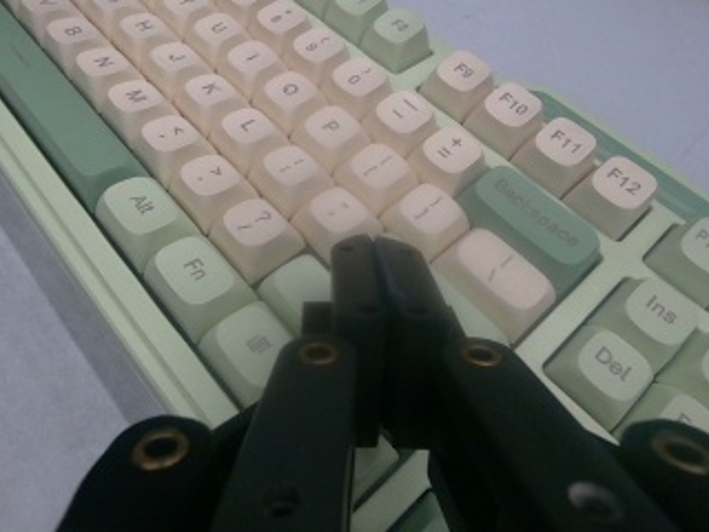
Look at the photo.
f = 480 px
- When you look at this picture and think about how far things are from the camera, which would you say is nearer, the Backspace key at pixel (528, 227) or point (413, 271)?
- point (413, 271)
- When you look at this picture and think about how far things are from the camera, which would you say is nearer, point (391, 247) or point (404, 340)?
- point (404, 340)
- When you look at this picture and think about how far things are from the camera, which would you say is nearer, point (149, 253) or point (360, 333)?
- point (360, 333)
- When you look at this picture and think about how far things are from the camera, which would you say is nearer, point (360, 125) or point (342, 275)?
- point (342, 275)
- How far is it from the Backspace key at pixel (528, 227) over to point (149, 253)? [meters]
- approximately 0.094 metres
